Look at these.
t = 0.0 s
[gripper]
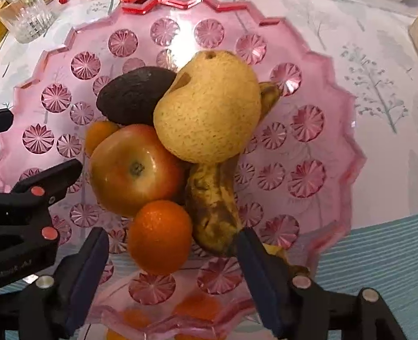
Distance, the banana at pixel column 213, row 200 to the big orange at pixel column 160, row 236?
Roughly 4.2 cm
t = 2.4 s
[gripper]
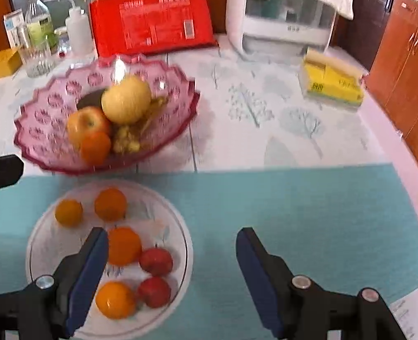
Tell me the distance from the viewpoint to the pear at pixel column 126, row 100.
Roughly 30.7 cm
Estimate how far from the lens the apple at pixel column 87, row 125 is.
Roughly 31.1 cm
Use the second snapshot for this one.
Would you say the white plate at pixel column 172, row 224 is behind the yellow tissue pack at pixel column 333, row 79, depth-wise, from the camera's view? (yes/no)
No
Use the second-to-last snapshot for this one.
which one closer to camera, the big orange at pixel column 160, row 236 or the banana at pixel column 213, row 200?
The big orange
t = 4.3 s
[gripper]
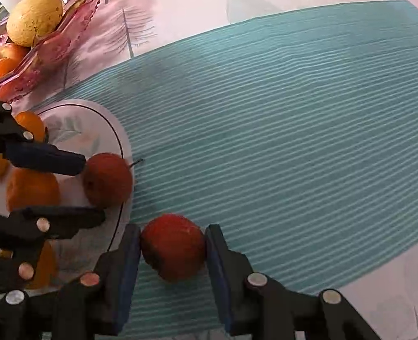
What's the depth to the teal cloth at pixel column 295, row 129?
Roughly 15.6 cm
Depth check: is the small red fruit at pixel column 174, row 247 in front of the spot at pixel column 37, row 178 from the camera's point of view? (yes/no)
Yes
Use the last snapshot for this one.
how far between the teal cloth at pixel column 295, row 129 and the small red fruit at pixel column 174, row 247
Roughly 10.6 cm
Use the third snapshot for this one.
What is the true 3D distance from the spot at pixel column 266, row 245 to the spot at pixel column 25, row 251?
Roughly 12.0 cm
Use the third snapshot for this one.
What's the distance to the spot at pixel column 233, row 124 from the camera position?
Roughly 16.5 cm
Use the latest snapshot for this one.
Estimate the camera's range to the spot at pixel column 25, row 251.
Roughly 8.6 cm
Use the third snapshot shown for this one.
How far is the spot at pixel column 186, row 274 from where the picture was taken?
Roughly 10.9 cm
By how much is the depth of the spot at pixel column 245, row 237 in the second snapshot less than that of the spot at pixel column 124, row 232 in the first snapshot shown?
6.3 cm
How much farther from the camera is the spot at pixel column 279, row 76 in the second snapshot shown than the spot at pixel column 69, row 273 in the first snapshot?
46.0 cm
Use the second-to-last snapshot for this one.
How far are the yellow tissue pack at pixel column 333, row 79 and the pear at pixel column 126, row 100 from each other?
Roughly 40.8 cm
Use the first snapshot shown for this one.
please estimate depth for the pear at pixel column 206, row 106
Roughly 13.1 cm
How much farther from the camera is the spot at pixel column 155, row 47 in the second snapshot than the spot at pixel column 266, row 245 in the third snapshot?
39.1 cm
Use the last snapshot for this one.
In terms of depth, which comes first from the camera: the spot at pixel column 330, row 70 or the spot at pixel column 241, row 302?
The spot at pixel column 241, row 302
